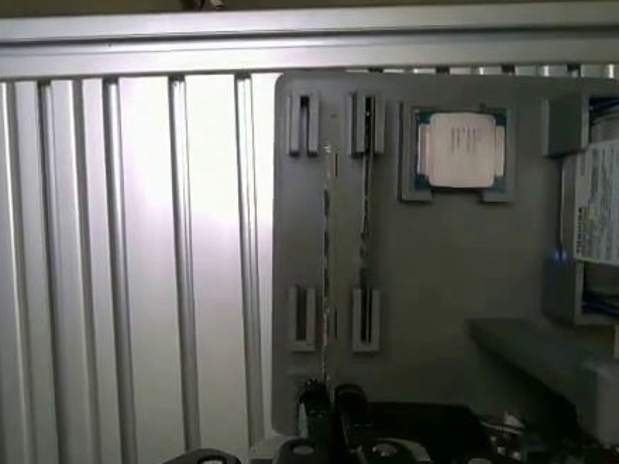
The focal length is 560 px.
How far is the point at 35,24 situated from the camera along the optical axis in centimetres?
31.9

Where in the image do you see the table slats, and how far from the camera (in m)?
[151,192], 0.328 m

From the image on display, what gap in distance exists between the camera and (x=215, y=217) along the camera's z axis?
331 mm

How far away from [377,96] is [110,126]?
0.517 feet

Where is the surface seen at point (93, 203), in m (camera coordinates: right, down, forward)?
(-0.129, -0.017, 0.326)

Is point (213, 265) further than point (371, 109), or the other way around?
point (213, 265)

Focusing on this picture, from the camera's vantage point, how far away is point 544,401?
12.88 inches

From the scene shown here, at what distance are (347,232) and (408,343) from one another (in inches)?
2.96

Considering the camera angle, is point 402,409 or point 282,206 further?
point 282,206

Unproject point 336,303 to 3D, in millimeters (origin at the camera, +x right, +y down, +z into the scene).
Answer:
(15, 42, 325)

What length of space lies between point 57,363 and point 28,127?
0.143m

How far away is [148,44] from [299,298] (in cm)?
17.5

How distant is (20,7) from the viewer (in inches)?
45.77

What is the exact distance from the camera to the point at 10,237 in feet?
1.059

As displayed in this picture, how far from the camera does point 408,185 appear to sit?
12.48 inches

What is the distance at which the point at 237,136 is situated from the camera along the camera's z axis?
0.331 meters

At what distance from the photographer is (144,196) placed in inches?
12.89
